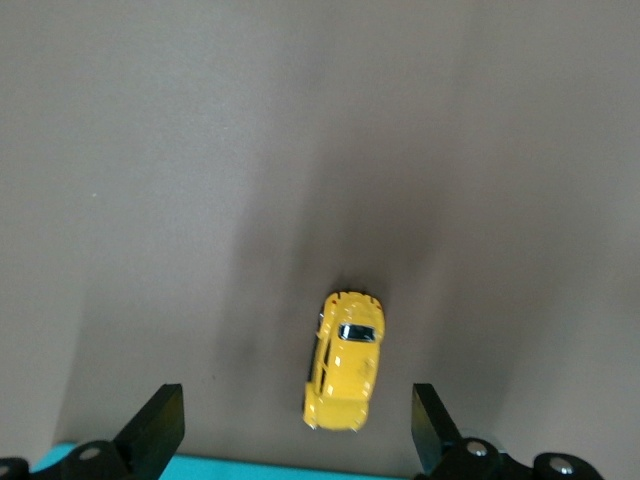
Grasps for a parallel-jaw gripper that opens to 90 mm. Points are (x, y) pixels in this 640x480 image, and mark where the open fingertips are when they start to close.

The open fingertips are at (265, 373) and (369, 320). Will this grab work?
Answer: No

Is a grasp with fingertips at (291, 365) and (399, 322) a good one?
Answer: Yes

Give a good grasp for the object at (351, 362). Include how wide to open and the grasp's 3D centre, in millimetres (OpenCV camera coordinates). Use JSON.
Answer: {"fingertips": [[300, 352], [382, 360]], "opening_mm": 62, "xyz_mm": [14, 83, 287]}

